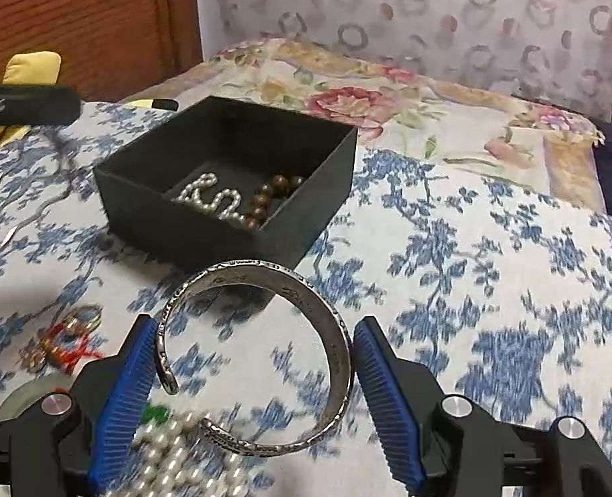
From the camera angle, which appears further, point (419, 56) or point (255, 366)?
point (419, 56)

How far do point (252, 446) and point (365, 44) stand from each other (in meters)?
2.099

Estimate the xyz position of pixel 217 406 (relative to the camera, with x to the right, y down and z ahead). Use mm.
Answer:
(-40, 76, 182)

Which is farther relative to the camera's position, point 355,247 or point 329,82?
point 329,82

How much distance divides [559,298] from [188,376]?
0.752 ft

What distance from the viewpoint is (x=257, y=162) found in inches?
12.49

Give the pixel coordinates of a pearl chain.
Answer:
(209, 197)

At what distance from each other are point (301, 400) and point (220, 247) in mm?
88

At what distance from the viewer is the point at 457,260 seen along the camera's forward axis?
25.8 cm

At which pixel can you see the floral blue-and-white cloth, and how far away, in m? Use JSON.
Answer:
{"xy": [493, 307], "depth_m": 0.229}

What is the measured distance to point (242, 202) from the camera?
0.966 feet

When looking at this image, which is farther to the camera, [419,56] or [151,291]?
[419,56]

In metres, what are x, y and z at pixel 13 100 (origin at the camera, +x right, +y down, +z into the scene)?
(-0.114, -0.057, 0.123)

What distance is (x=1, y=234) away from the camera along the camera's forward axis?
266 millimetres

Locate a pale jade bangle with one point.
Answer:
[23, 400]

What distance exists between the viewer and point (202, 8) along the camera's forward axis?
6.409ft

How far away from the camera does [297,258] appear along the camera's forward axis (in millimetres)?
248

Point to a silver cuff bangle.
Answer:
(336, 340)

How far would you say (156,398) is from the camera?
0.182 meters

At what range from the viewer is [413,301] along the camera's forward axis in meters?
0.233

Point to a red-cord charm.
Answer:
(66,340)

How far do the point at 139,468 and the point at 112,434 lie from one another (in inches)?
4.44

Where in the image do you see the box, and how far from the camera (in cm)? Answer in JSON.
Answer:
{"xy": [313, 200], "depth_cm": 23.9}
